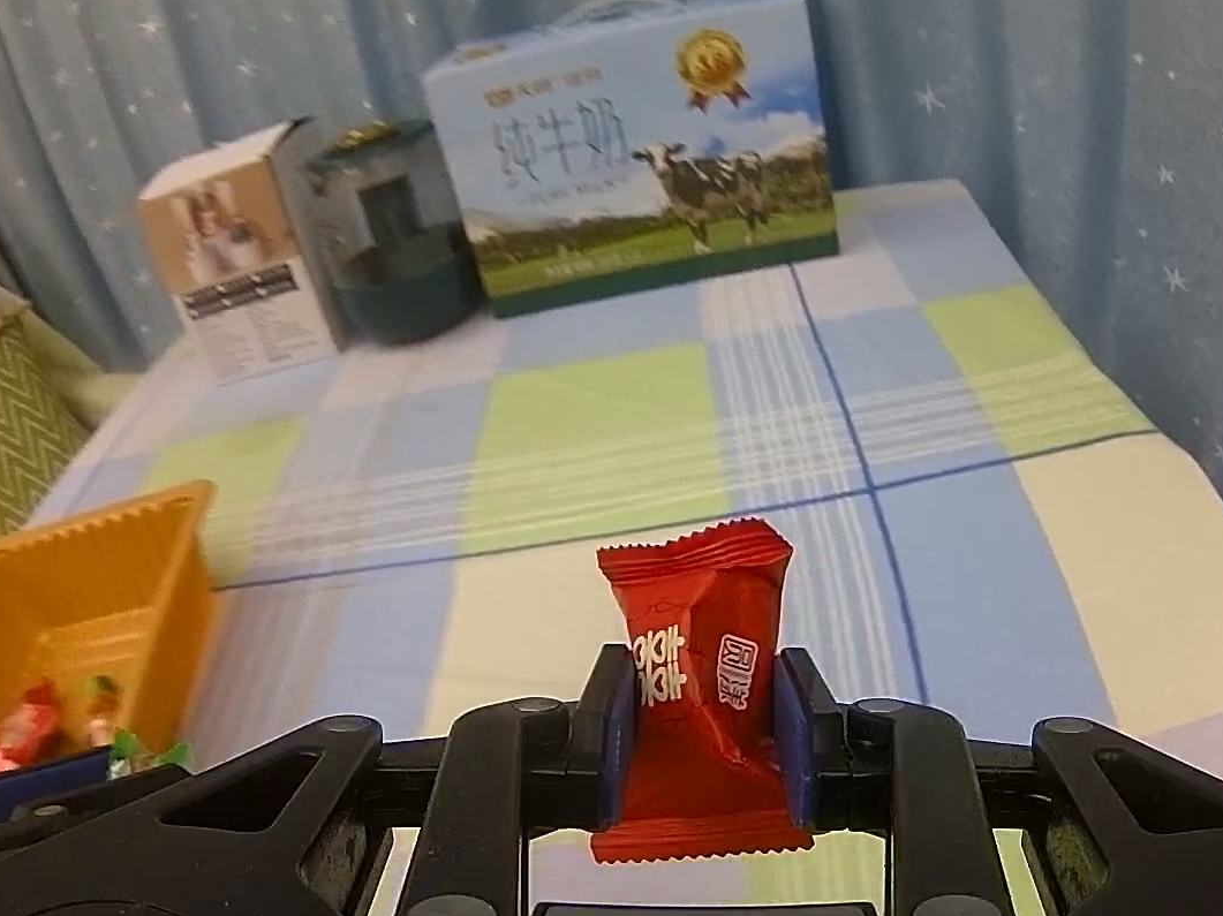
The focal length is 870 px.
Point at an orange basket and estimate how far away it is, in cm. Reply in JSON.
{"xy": [81, 598], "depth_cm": 45.0}
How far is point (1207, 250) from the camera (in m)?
0.73
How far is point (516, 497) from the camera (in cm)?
48.4
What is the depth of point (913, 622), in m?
0.37
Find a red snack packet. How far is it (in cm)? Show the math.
Pixel: (702, 598)
Edges: (679, 538), (702, 856)
Size in the image = √((702 − 679)² + (856 − 538)²) = 319 px
Physical size ≈ 5.4 cm
Distance from the camera = focal length × physical size ÷ size in the image = 870 × 5.4 ÷ 319 = 14.7 cm
